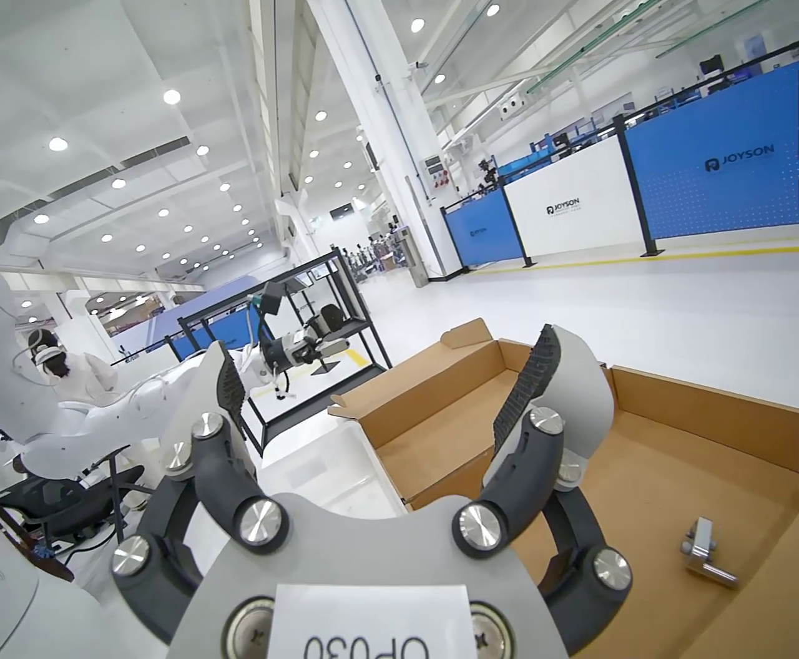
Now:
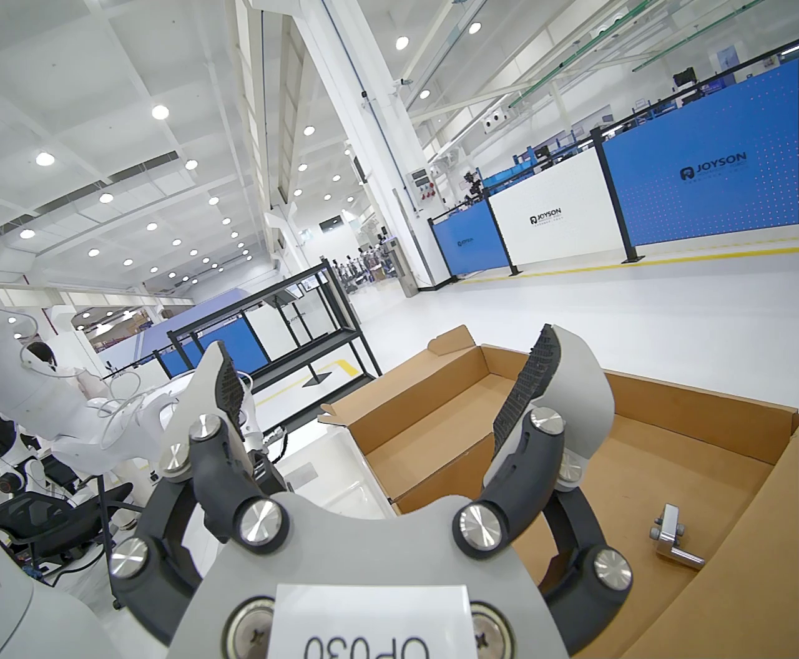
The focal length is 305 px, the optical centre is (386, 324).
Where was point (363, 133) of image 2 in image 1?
[376, 119]
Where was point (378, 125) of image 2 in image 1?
[391, 111]
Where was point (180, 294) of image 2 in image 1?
[191, 281]
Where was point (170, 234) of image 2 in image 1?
[181, 220]
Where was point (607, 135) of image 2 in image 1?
[628, 123]
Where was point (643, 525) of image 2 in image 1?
[673, 538]
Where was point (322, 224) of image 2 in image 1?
[332, 212]
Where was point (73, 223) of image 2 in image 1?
[87, 209]
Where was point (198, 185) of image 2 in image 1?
[209, 171]
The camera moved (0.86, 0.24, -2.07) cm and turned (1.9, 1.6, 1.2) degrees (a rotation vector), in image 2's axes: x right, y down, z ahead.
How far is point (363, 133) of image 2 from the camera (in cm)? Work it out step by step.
Same point in image 1: (376, 119)
Lens distortion: small
Corrected for the turn = (376, 119) rotated by (-1.9, -1.6, -1.2) degrees = (364, 133)
Disparity in x = 364 - 363 = 1 px, too small to triangulate
Depth by eye ≈ 341.4 cm
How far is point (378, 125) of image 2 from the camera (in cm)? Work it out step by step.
Same point in image 1: (391, 111)
Lens distortion: too large to triangulate
Depth by eye ≈ 347.1 cm
